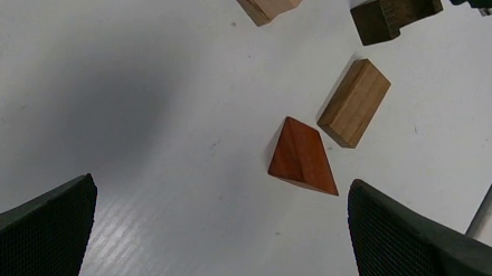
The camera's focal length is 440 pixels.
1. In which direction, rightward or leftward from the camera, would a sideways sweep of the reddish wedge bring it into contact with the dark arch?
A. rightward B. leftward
A.
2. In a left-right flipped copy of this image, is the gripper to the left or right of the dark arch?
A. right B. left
A.
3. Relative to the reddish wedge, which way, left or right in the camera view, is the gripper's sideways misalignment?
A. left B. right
A.
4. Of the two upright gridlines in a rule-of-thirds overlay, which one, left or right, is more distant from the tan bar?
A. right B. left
B.
